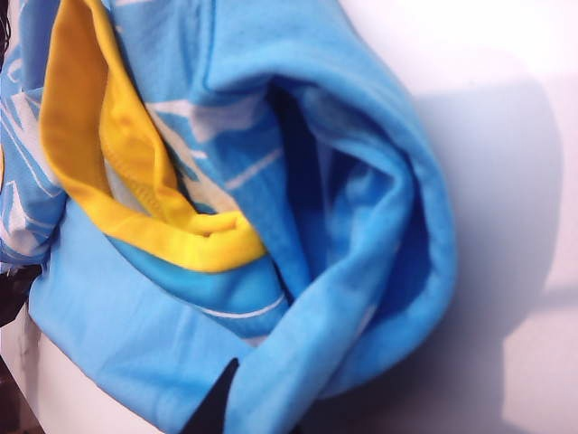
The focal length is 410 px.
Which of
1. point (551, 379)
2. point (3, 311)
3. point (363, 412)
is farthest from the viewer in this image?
point (3, 311)

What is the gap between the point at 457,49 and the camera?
0.274 feet

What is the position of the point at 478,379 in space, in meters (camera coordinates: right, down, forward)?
(0.036, 0.032, 0.081)

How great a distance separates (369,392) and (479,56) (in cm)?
7.8

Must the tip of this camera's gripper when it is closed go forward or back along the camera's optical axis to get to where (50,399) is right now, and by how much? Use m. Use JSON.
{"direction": "forward", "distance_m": 0.230}

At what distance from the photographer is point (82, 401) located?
0.869 ft

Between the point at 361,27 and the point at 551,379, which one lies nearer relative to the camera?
the point at 551,379

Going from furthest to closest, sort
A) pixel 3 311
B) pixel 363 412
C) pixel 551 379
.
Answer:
pixel 3 311 > pixel 363 412 > pixel 551 379

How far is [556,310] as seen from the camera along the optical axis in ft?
0.234

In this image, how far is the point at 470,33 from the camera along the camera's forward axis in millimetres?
81

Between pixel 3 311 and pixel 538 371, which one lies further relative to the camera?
pixel 3 311

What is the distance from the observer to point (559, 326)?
0.233ft

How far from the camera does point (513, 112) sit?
0.076 m

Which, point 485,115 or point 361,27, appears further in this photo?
point 361,27

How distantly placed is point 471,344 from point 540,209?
1.16 inches

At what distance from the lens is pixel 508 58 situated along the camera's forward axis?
76mm

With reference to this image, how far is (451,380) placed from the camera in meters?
0.085

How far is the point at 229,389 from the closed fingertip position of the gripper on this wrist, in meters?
0.012

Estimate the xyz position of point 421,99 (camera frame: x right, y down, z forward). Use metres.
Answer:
(0.028, -0.025, 0.089)

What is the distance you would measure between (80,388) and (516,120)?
0.293 meters

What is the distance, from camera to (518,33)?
7.5 cm

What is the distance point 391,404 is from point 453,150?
0.193 ft

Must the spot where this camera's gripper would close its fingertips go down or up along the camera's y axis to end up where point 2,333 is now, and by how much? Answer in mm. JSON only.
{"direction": "down", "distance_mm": 102}

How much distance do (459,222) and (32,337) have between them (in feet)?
1.323

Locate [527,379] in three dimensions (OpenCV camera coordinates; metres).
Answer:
(0.042, 0.029, 0.074)

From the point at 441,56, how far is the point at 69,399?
12.47 inches

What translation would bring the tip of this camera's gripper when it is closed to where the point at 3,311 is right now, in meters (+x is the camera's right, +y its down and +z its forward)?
(-0.250, 0.048, 0.270)
